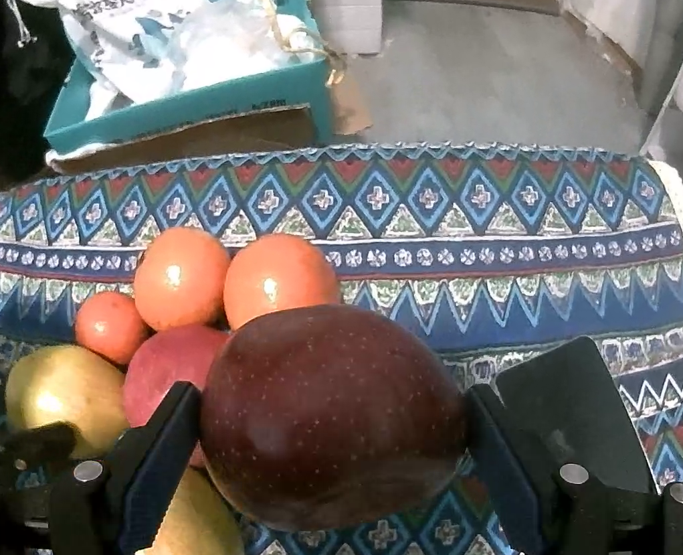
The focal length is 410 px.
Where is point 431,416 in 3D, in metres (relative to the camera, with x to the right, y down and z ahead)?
(0.021, 0.032, 0.089)

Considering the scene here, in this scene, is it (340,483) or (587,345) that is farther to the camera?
(587,345)

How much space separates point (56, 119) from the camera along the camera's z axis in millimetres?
404

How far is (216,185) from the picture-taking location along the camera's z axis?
0.914 feet

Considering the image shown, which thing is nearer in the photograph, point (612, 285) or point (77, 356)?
point (77, 356)

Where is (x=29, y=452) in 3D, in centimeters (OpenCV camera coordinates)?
(-13.5, 7.6, 12.9)

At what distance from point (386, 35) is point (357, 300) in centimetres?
115.3

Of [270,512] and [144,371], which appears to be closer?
[270,512]

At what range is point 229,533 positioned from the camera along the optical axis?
0.158m

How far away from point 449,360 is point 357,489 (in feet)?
0.523

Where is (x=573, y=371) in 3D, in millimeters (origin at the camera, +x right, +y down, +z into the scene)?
(137, 55, 212)

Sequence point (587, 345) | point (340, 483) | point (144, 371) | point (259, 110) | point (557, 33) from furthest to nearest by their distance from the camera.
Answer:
1. point (557, 33)
2. point (259, 110)
3. point (587, 345)
4. point (144, 371)
5. point (340, 483)

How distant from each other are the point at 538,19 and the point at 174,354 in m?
1.686

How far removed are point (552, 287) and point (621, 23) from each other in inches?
58.02

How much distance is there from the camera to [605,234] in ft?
0.839

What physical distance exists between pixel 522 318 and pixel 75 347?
263 millimetres

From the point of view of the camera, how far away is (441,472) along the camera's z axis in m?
0.093

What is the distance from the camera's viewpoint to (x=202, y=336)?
0.185 metres

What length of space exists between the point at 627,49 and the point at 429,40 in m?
0.762

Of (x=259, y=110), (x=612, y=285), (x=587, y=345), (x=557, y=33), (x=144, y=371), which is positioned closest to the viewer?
(x=144, y=371)

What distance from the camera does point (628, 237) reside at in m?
0.249

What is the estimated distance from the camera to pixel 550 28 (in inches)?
46.86

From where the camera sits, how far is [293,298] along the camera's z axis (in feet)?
0.638
